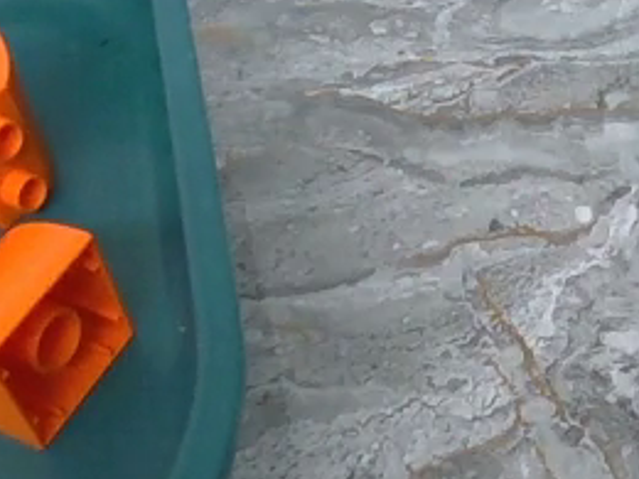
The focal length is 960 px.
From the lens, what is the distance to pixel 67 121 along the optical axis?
25.3 cm

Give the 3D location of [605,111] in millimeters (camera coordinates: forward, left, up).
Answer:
(245, -74, 33)

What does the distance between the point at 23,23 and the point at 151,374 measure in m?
0.126

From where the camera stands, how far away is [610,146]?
23.7cm

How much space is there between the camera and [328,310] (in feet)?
0.690

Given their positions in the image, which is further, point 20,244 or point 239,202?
point 239,202

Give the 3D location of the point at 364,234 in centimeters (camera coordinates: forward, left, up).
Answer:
(22.4, -1.1, 0.1)

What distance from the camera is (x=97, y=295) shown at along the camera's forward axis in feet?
0.632

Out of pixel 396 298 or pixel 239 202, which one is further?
pixel 239 202

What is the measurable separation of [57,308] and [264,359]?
44 mm

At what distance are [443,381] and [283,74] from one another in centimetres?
10.6

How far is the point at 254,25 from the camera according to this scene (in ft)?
0.916

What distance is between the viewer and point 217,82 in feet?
0.867

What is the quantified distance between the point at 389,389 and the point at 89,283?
0.062 metres

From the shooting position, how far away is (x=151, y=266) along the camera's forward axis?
218 mm

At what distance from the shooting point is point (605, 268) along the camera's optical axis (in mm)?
211

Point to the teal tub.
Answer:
[175,310]
